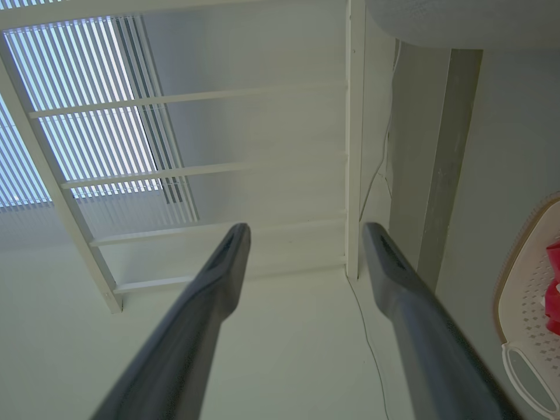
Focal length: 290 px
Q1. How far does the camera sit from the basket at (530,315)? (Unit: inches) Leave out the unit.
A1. 16.2

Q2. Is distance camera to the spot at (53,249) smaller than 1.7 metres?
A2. Yes.

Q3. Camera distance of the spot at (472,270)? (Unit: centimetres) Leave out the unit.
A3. 67.8

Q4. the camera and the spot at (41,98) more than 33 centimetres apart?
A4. Yes.

